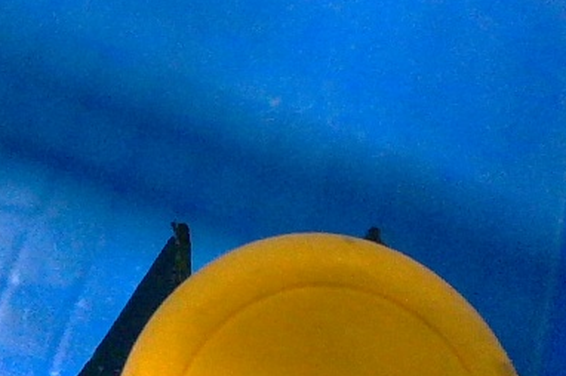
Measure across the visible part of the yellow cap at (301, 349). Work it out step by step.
Real span: about 4.2 cm
Endpoints: (132, 349), (503, 349)
Span in pixels = 503 - 132 = 371 px
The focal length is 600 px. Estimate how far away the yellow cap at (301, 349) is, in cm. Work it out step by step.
Depth = focal length * real span / span in pixels = 600 * 4.2 / 371 = 6.8 cm
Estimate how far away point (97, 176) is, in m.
0.20
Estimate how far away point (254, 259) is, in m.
0.07
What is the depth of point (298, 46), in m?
0.22
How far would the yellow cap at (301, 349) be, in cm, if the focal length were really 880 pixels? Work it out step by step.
Depth = focal length * real span / span in pixels = 880 * 4.2 / 371 = 10.0 cm
